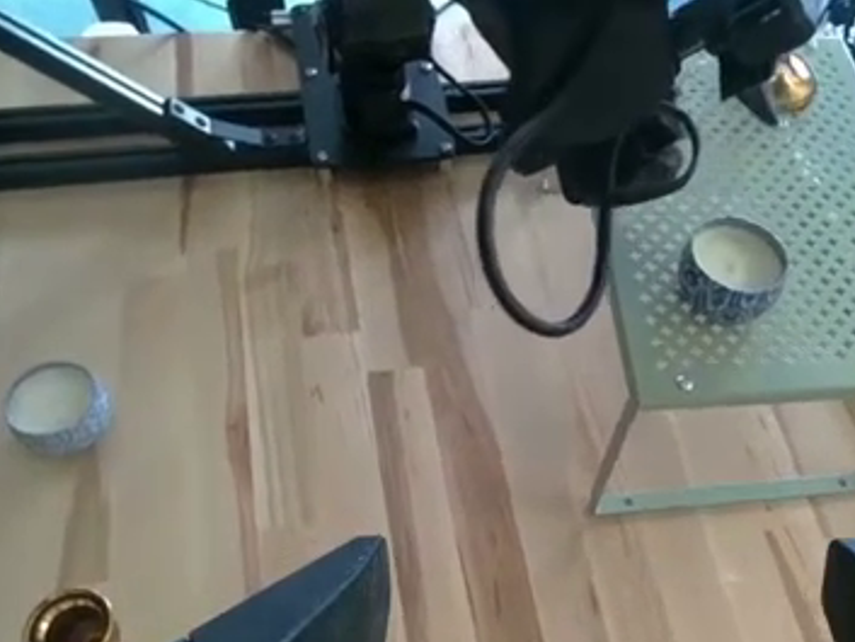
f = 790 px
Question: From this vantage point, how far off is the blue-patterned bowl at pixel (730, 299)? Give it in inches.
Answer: About 18.1 in.

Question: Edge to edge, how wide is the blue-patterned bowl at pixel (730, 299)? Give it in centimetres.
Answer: About 6.2 cm.

